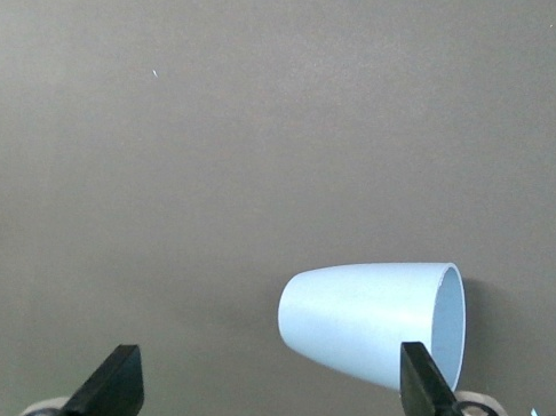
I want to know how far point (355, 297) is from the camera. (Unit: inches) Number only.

10.3

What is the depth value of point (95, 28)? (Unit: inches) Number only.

18.8

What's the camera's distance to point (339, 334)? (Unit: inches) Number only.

10.2

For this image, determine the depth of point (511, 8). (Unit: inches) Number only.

10.8

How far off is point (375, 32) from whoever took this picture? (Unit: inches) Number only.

12.6

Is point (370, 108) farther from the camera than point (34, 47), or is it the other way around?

point (34, 47)

